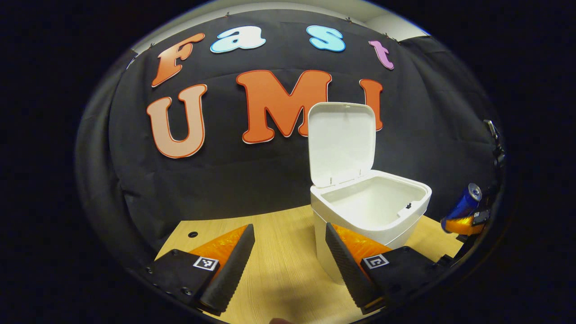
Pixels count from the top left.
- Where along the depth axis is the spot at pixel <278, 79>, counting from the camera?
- 46.3 cm
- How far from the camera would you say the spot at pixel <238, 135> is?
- 51.3 cm
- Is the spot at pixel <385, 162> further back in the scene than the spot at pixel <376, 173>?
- yes
